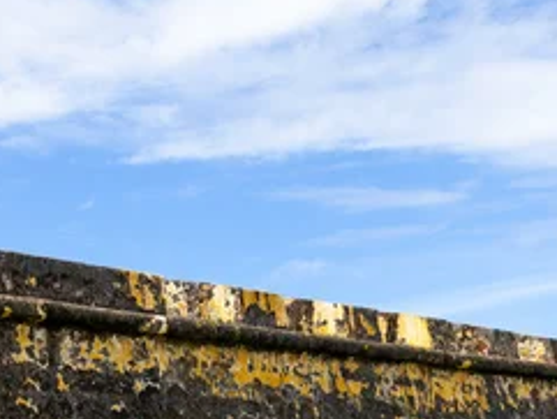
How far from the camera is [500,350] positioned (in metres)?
11.6

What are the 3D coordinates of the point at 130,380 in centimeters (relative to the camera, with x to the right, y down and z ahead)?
(-97, 113, 746)

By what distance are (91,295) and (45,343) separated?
576 millimetres

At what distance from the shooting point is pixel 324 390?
9.11 m

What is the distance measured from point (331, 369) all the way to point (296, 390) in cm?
53

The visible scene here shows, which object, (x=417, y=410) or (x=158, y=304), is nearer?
(x=158, y=304)

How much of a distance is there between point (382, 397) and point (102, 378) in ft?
10.6

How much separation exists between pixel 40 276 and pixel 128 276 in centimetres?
77

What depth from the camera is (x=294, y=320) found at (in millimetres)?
9101

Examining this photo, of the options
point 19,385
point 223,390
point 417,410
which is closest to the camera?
point 19,385

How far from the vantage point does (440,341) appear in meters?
10.7

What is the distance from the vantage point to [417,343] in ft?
34.2

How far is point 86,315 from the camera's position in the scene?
7.25 metres

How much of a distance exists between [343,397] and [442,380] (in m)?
1.68

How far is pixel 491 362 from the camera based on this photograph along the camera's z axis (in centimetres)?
1125

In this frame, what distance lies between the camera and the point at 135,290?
7819mm

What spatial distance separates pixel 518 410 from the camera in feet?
37.9

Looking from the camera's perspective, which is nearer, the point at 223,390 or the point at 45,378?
the point at 45,378

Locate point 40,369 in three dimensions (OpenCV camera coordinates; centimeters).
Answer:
(-146, 98, 693)

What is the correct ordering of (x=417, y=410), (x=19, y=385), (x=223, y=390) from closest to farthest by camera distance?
(x=19, y=385) < (x=223, y=390) < (x=417, y=410)

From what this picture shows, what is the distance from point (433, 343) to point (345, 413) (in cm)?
170

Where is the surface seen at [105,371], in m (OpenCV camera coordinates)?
(-1.12, 1.05, 7.30)

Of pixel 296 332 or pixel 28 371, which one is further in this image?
pixel 296 332
